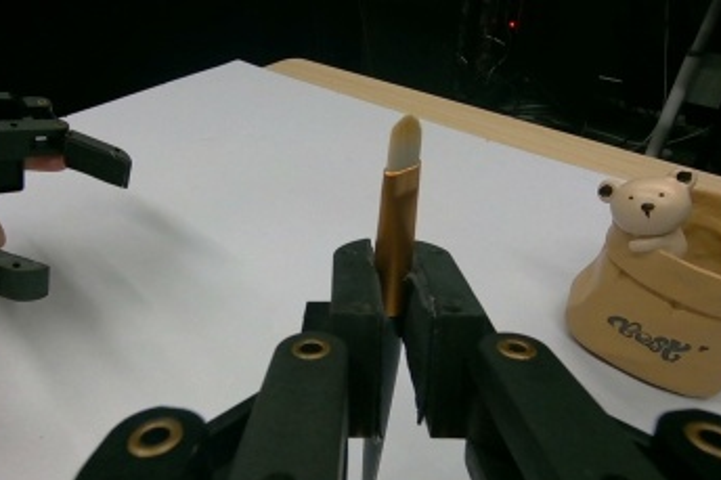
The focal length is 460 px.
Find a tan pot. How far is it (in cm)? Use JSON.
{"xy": [680, 315], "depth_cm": 19.2}
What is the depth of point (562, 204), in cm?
34.6
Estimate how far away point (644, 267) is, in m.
0.195
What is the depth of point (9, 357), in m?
0.262
